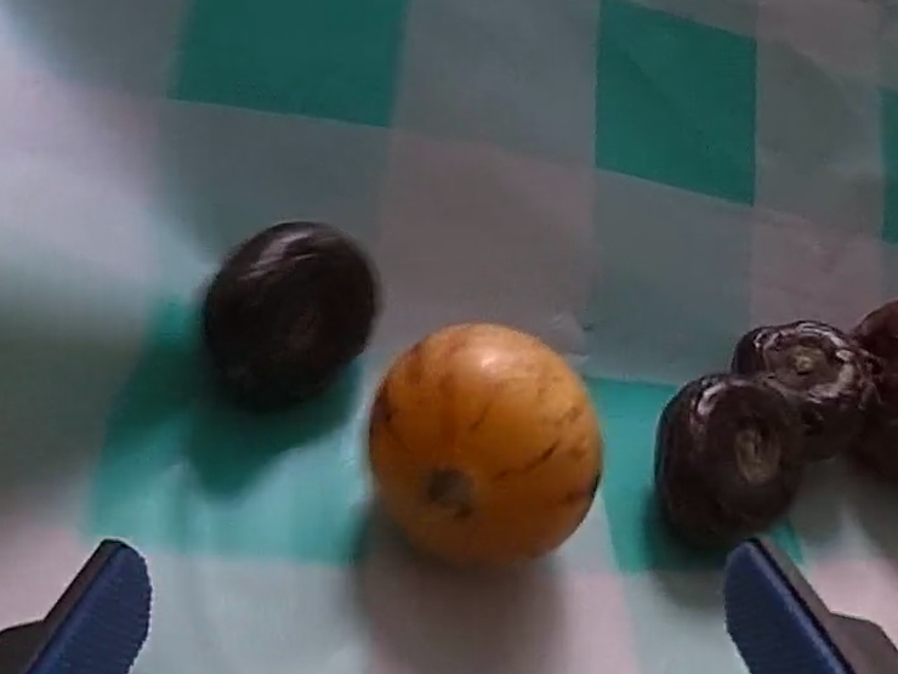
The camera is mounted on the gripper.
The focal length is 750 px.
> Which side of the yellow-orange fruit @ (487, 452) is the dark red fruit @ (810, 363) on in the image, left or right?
right
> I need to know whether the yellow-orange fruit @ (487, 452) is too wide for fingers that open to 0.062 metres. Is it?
No
